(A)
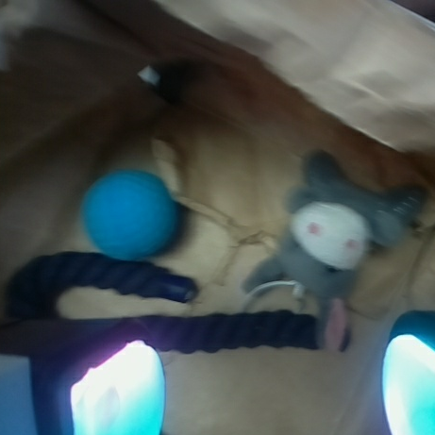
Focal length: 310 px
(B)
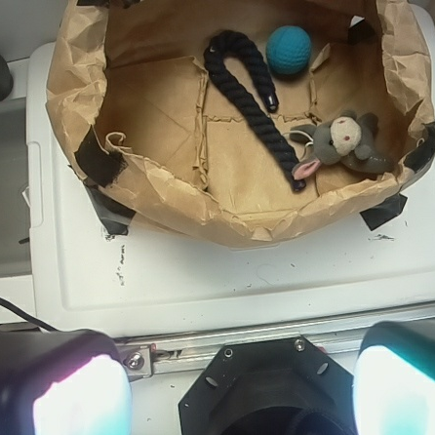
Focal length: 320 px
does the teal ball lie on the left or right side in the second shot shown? Right
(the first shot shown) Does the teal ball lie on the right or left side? Left
